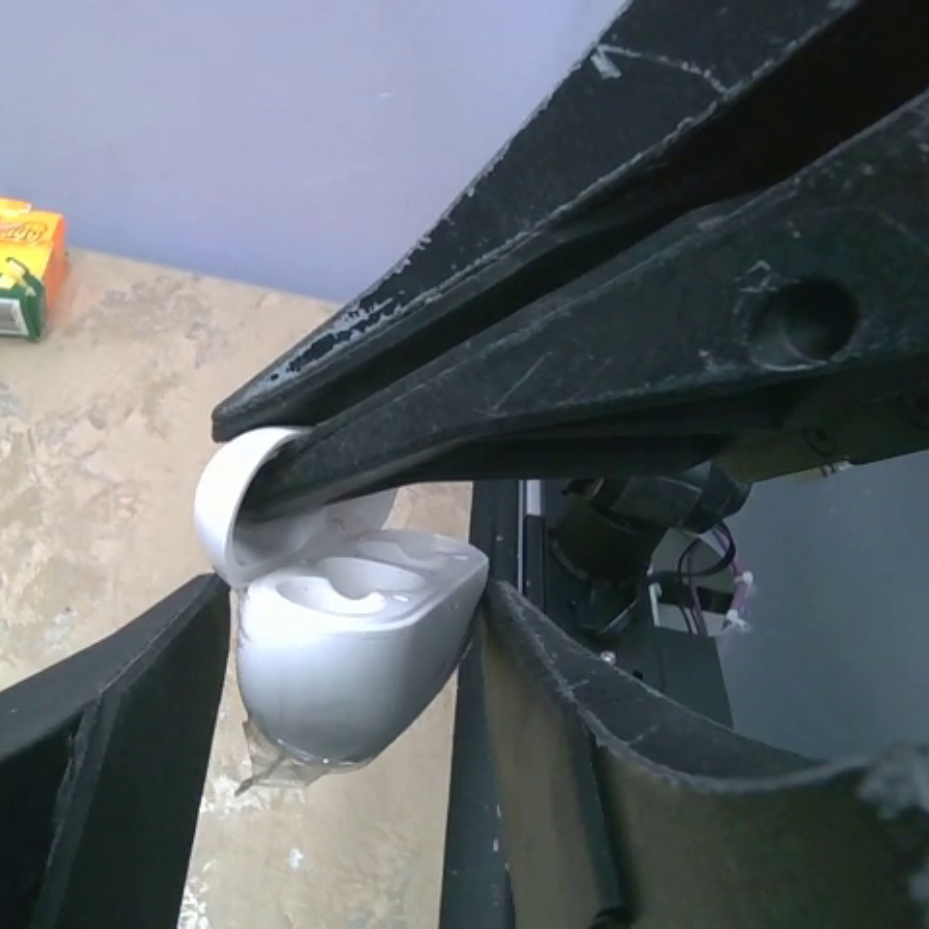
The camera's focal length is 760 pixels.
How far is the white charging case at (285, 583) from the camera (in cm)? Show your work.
Actual size ≈ 4.2 cm
Opposite edges: (196, 522), (440, 690)
Apparent size = sqrt((440 - 196)^2 + (690 - 522)^2) = 296 px
Distance from the camera = focal length * actual size / apparent size = 760 * 4.2 / 296 = 10.8 cm
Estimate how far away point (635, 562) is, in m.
0.47
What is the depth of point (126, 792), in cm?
8.9
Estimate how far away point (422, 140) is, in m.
0.61
